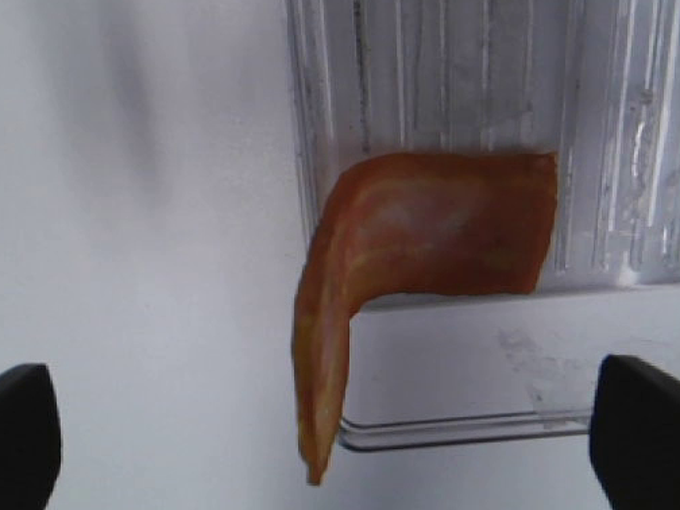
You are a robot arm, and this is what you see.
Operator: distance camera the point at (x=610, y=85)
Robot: roughly 7.0 inches
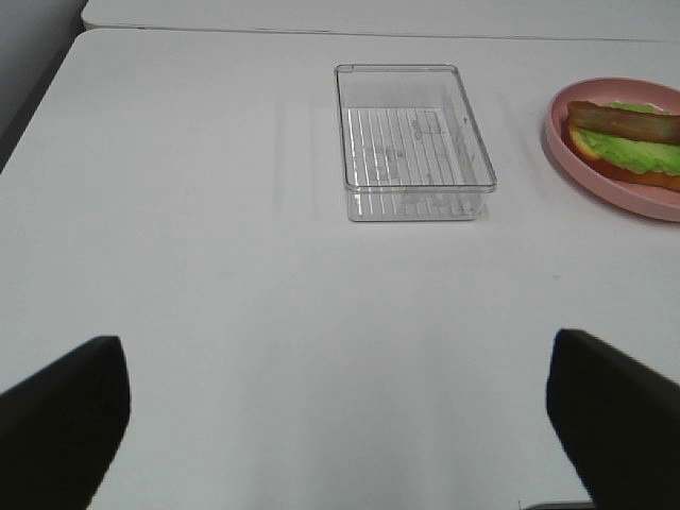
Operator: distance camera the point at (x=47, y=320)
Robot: roughly 15.8 inches
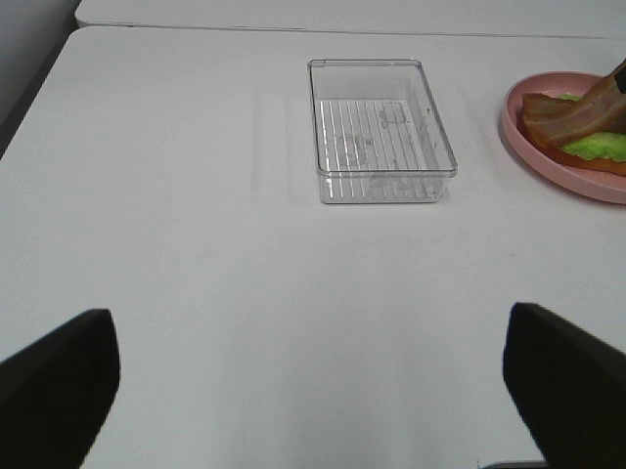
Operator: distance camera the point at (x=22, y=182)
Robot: roughly 19.0 inches
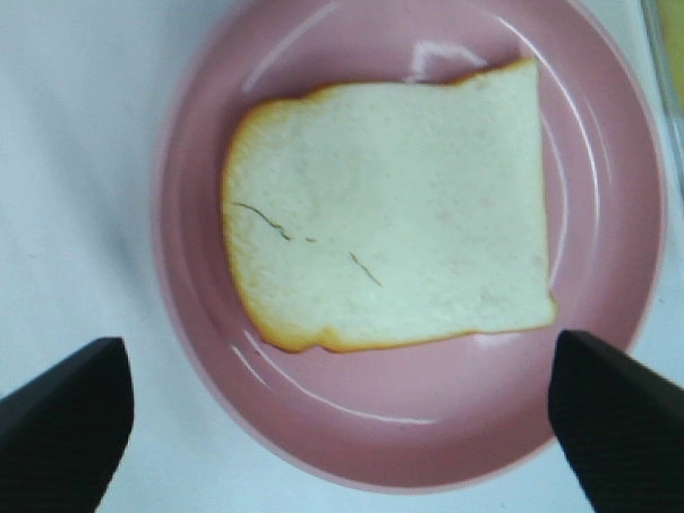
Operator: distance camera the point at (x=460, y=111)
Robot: roughly 8.5 inches
